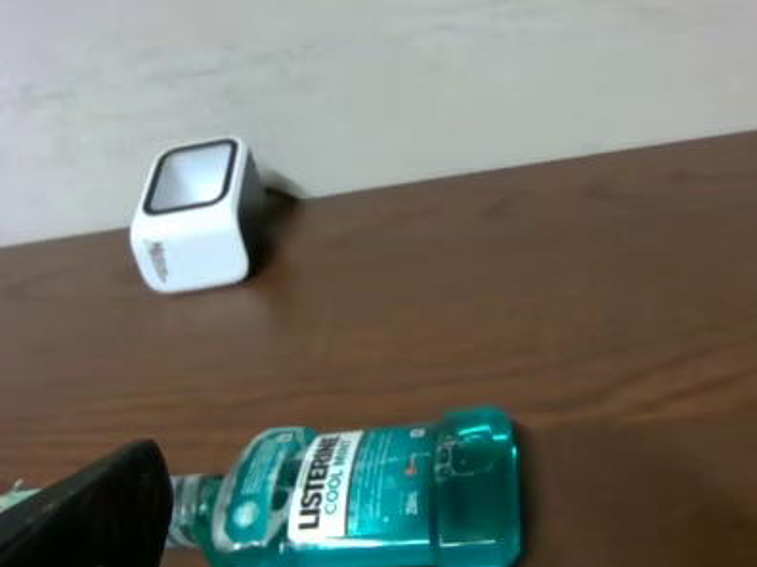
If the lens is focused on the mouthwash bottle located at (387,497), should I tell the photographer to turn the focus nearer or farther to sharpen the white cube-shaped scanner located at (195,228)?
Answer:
farther
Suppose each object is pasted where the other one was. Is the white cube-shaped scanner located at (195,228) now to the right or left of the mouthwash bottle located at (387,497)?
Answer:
right
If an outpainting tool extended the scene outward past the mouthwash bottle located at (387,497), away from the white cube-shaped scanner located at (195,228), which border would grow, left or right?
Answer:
right
